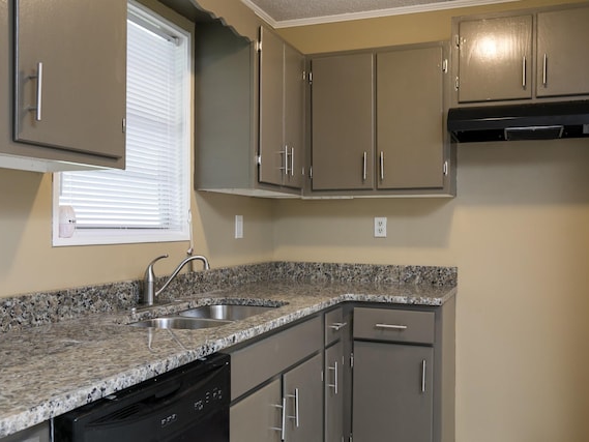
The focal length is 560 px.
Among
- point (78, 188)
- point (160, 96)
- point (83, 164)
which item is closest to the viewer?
point (83, 164)

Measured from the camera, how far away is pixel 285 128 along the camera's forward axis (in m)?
2.84

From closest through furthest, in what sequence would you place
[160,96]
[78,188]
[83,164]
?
1. [83,164]
2. [78,188]
3. [160,96]

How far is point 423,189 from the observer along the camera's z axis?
284cm

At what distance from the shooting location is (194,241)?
8.80ft

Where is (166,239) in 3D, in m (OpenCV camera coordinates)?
(-0.57, 0.08, 2.49)

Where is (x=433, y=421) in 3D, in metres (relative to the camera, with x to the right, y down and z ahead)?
(0.64, 0.93, 2.58)

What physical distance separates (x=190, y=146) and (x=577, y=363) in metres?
2.21

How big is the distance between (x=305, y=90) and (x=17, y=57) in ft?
6.17

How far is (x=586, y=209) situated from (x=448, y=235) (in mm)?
692

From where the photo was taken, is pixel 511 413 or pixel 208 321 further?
pixel 511 413

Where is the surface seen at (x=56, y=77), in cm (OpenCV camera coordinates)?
(-62, -37, 147)

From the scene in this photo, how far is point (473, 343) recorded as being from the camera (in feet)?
9.90

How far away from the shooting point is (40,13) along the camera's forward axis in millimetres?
1425

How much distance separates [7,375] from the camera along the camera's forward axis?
1.21m

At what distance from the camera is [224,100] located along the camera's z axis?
2629mm

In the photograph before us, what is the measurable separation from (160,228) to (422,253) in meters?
1.46

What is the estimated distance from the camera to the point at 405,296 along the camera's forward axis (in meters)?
2.60

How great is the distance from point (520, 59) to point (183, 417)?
2.18 meters

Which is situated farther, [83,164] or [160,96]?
[160,96]

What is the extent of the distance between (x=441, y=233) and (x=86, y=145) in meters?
2.08

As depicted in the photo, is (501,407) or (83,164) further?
(501,407)

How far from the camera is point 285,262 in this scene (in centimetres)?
344
